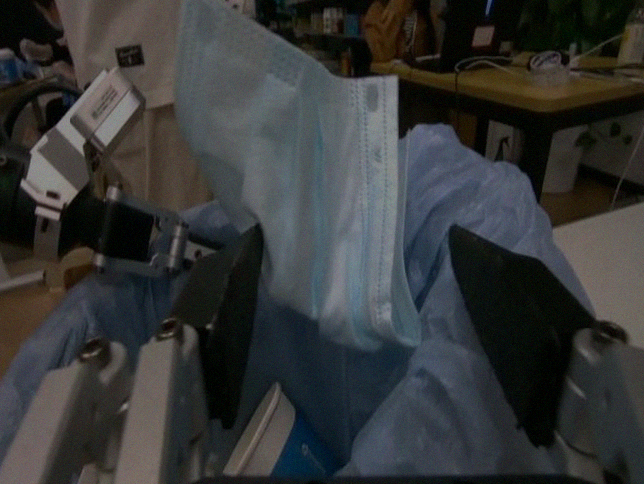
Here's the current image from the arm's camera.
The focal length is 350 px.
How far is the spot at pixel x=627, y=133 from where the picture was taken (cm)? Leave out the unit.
211
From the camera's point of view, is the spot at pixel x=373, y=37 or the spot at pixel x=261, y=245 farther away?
spot at pixel x=373, y=37
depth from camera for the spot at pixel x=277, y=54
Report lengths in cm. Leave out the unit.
14
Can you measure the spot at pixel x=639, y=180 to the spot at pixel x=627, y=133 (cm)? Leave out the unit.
24
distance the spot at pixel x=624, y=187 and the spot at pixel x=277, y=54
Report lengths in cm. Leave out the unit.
288
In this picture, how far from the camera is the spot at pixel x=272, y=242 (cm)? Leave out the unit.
15
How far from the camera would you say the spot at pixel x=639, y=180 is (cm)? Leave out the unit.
213
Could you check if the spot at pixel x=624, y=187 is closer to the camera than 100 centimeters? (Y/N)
N
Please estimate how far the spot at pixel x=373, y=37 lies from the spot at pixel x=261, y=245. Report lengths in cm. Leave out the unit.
181
